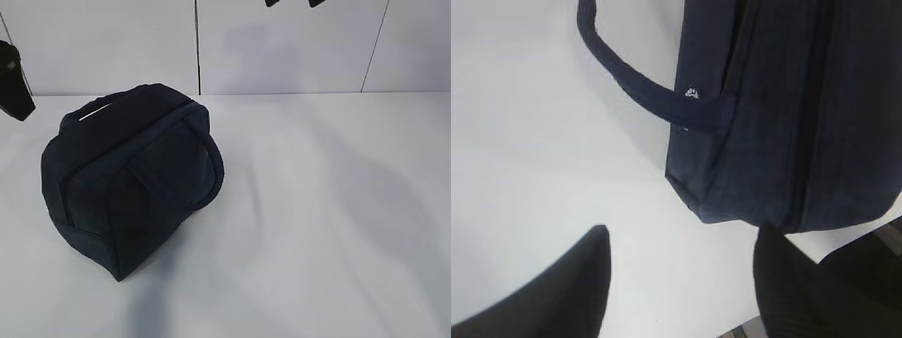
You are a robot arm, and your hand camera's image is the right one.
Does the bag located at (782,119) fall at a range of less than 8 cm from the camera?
No

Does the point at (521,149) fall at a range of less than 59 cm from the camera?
Yes

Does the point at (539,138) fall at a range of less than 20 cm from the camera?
No

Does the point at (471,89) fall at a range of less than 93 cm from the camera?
Yes

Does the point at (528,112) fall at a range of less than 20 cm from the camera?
No

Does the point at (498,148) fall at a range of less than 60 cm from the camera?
Yes

